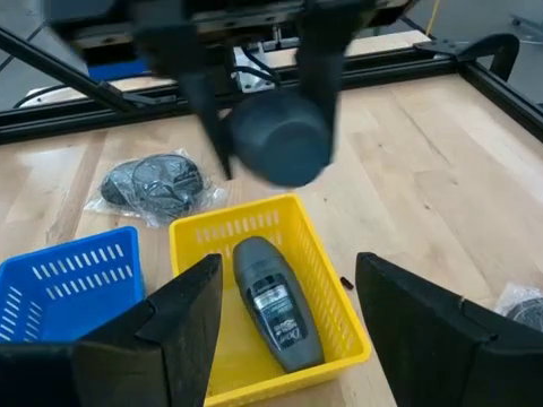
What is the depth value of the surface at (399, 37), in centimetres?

Approx. 66.7 centimetres.

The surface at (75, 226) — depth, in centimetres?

Approx. 39.4 centimetres.

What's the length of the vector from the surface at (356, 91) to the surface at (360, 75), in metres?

Approx. 0.024 metres.

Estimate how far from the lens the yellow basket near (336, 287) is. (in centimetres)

Approx. 25.2 centimetres.

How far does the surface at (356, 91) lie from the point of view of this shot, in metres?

Approx. 0.556 metres.

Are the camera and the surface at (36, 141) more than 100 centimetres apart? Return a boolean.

False

